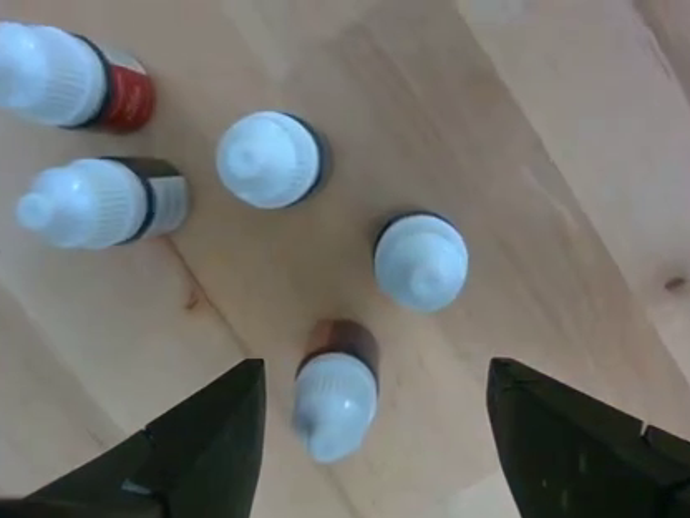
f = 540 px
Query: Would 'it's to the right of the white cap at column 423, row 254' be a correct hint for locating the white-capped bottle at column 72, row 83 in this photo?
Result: no
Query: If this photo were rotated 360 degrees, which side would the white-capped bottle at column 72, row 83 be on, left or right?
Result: left
